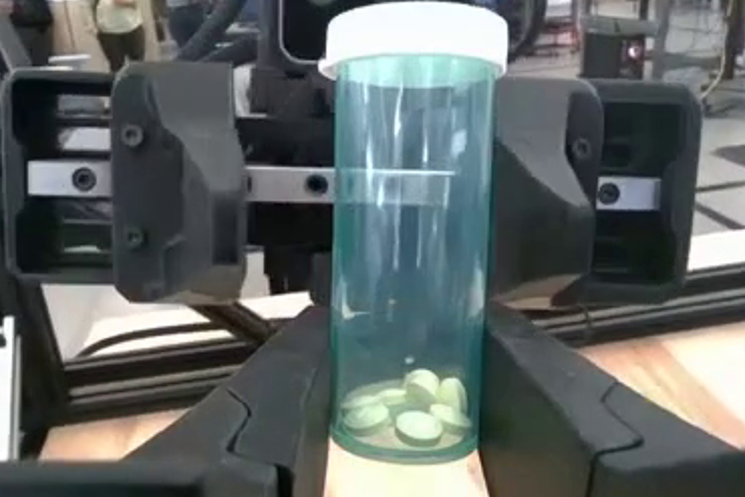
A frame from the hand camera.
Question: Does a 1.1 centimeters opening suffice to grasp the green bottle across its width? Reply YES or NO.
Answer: NO.

